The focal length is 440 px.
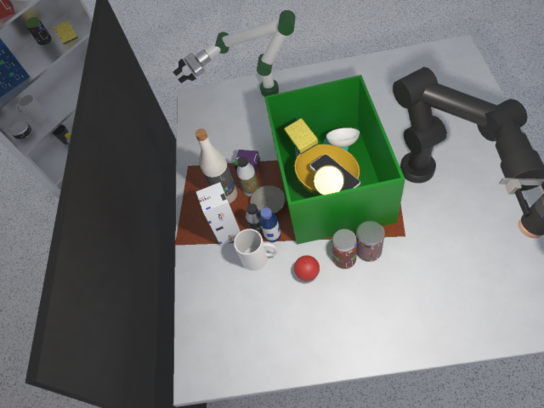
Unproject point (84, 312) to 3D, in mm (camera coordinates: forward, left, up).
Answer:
(960, 405, -234)

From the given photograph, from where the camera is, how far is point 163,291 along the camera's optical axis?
1.488m

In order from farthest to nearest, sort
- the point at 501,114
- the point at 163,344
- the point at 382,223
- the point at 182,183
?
the point at 182,183, the point at 163,344, the point at 382,223, the point at 501,114

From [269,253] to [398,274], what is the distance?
360 millimetres

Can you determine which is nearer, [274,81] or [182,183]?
[182,183]

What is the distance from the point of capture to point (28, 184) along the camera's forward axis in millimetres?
2541

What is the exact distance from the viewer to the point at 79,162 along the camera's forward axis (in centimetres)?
105.1

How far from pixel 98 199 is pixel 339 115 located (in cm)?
79.2

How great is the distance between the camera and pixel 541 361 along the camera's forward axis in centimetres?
168.6

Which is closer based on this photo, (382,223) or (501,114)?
(501,114)

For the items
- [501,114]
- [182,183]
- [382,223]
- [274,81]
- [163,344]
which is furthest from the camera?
[274,81]

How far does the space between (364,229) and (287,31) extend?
0.681m

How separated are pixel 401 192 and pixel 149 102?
1.022m

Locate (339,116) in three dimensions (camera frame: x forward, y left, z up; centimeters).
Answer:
(146.0, -22.2, 28.9)

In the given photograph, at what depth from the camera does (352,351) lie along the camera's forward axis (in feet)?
3.703

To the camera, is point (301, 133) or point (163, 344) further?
point (163, 344)

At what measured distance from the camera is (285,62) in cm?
278.5

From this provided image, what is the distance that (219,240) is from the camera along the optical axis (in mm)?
1315

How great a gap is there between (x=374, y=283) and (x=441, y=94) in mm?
527

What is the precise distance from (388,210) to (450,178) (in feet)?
0.895

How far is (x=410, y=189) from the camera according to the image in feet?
4.456

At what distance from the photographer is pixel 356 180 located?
4.078 ft

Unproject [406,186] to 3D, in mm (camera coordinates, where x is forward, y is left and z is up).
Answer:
(1365, -414, 54)
